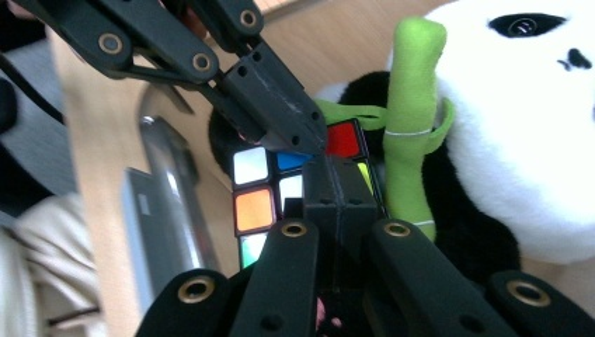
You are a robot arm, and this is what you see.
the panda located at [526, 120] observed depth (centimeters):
10.8
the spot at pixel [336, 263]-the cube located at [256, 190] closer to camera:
spot at pixel [336, 263]
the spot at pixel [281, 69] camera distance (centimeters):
10.2
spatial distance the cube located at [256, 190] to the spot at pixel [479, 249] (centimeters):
8.1
